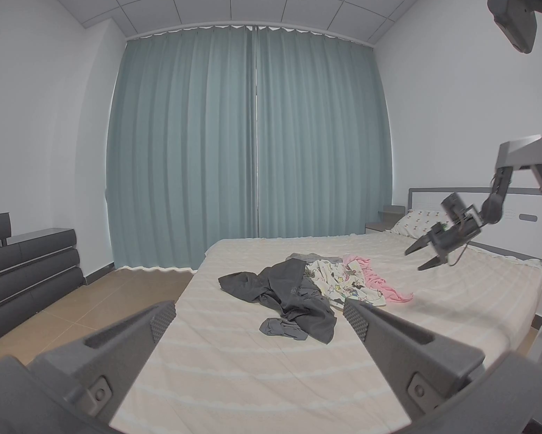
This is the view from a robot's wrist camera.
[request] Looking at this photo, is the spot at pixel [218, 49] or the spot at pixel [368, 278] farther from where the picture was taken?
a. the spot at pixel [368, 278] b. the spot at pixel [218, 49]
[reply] b.
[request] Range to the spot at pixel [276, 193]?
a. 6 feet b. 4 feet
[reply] a.
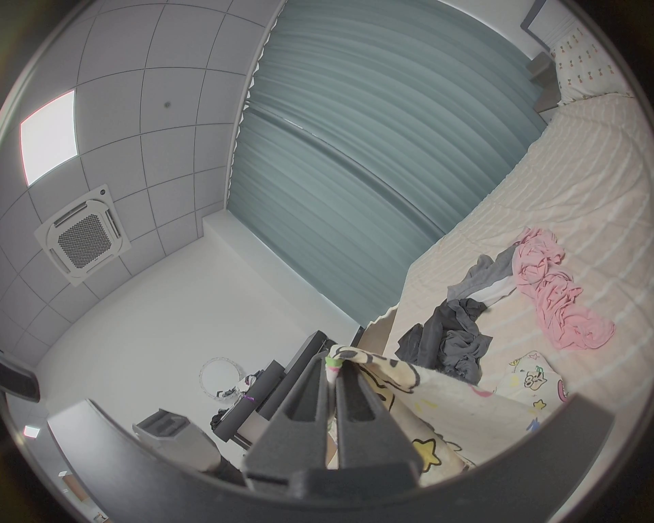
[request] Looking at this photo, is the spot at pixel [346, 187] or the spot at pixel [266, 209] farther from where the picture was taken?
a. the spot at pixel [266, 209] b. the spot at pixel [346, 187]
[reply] a.
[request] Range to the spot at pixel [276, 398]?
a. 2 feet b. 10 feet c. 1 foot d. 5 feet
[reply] d.
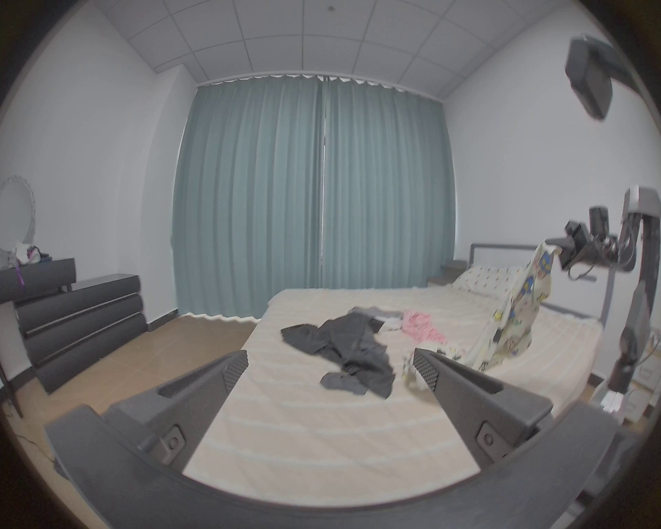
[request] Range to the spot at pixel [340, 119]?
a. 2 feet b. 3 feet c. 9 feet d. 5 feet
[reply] d.
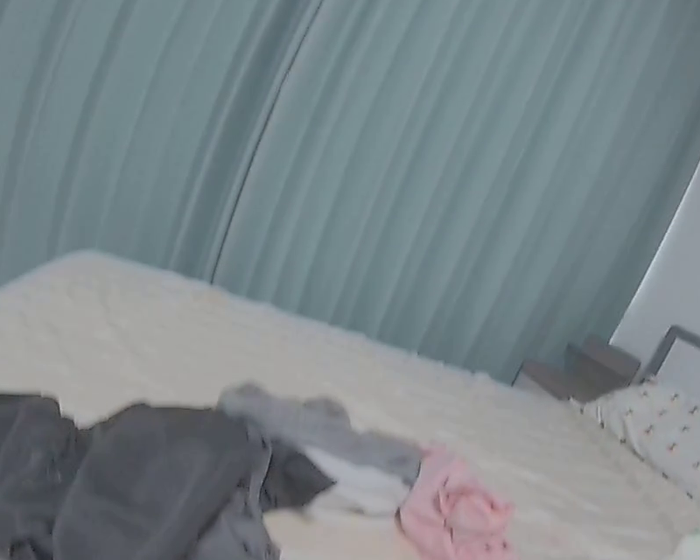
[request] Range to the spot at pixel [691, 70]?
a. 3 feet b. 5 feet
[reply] b.
